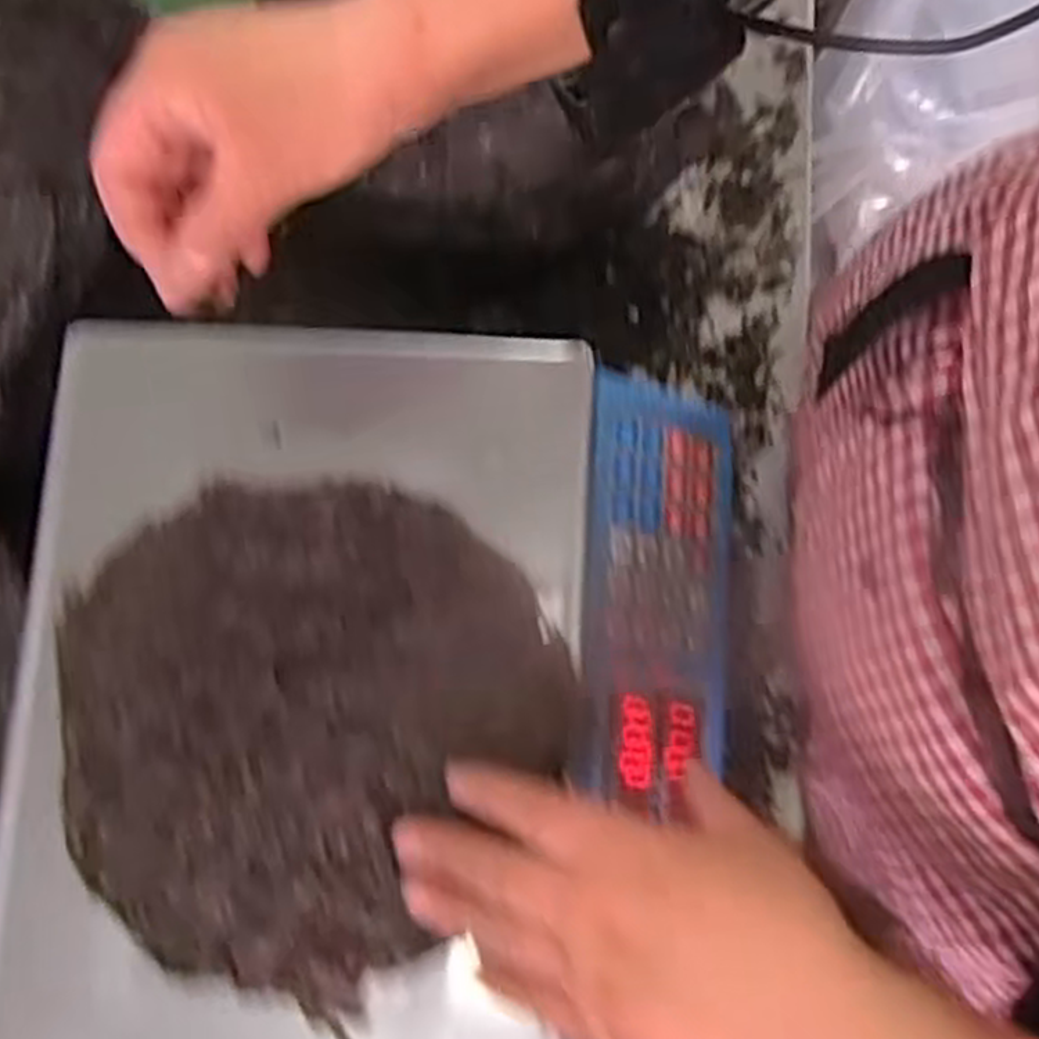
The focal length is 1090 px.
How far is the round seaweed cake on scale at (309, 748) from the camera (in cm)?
43.1
